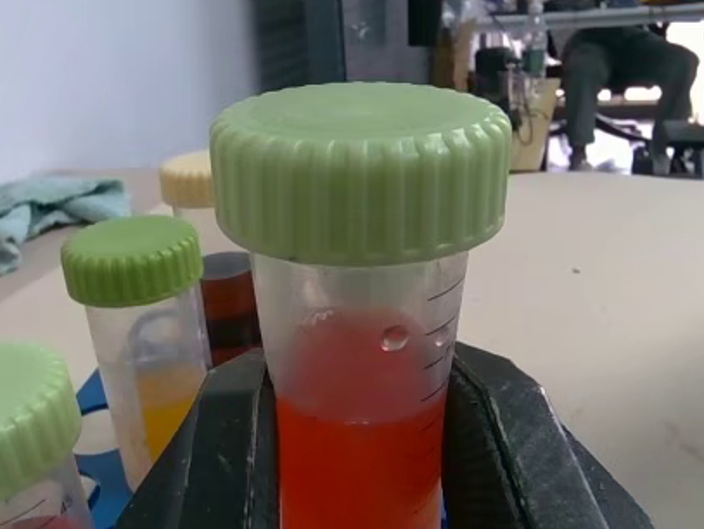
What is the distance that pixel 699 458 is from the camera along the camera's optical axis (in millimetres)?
259

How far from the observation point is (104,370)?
17.1 cm

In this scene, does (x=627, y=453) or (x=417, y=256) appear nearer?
(x=417, y=256)

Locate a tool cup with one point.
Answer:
(422,9)

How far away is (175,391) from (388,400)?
0.366 ft

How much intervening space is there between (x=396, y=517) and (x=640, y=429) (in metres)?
0.219

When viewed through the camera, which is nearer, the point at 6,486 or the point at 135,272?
the point at 6,486

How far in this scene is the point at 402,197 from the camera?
0.211 feet

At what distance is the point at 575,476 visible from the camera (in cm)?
6.7

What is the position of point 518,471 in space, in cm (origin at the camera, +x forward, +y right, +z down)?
(6.7, 1.6, 2.0)

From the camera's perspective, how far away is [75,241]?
16.6cm

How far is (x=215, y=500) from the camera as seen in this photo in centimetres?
6.2

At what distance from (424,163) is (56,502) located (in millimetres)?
90

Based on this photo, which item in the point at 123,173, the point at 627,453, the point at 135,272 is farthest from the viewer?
the point at 123,173

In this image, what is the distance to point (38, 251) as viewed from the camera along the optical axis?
20.63 inches

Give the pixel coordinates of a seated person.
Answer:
[611, 73]

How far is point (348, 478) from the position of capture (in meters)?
0.084

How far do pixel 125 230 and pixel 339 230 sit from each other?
121 millimetres

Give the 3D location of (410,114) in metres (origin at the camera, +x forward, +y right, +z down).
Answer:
(0.074, 0.006, -0.016)
